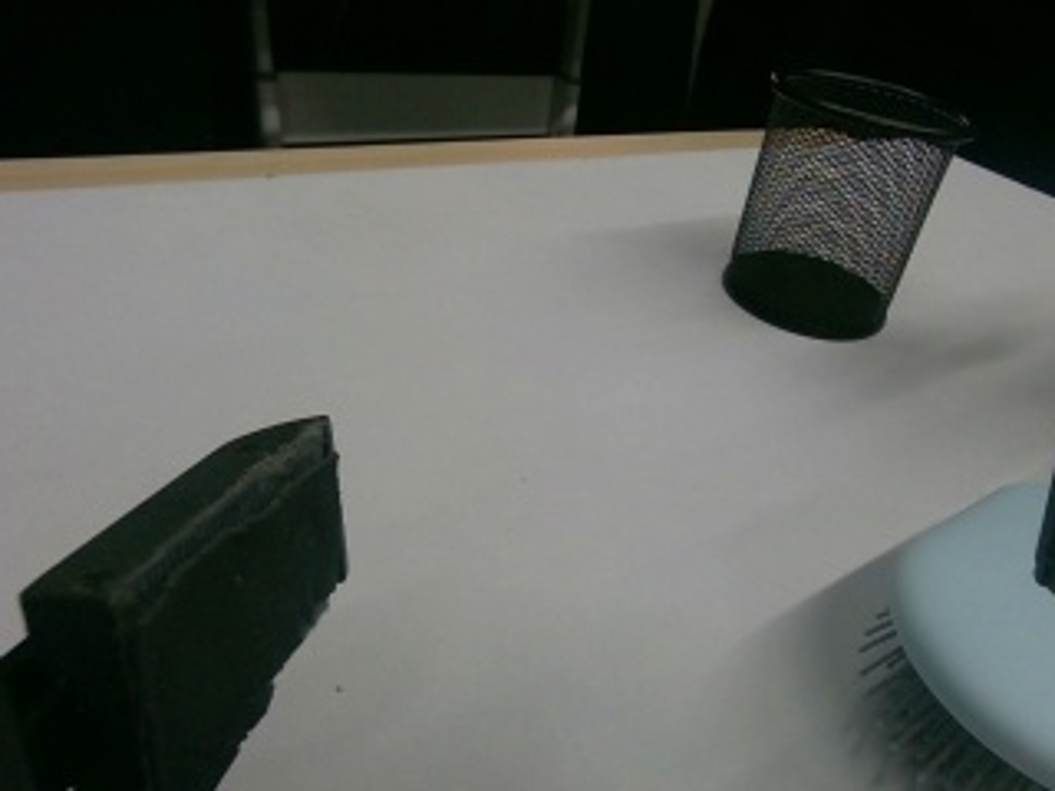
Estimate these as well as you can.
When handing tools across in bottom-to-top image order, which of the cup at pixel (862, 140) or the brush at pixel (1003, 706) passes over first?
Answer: the brush
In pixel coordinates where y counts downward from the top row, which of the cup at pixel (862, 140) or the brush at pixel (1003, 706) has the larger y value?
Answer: the brush
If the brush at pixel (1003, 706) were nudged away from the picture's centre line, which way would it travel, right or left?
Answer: right
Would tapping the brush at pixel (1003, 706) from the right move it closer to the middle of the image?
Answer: yes
